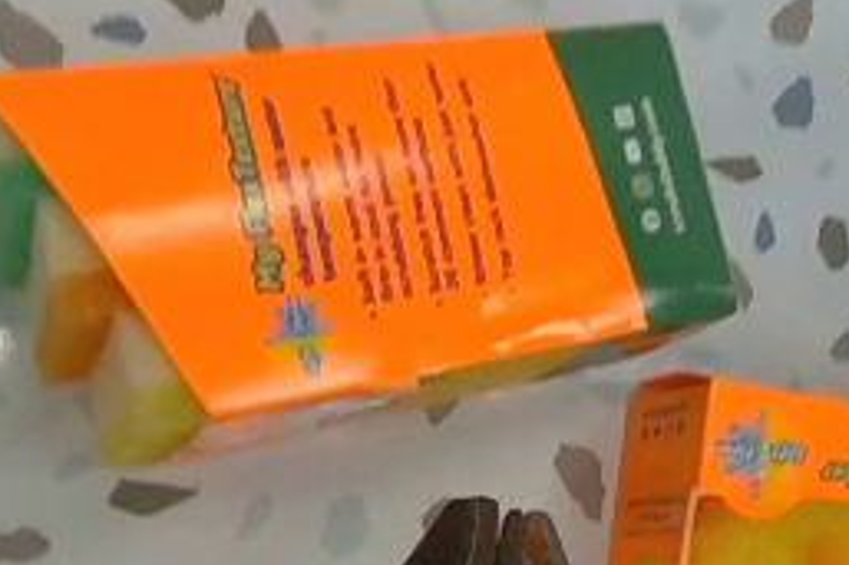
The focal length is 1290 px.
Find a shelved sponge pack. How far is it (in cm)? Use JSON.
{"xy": [252, 242], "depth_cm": 22.7}
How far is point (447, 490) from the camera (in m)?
0.312
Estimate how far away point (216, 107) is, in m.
0.230
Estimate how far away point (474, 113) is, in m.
0.251
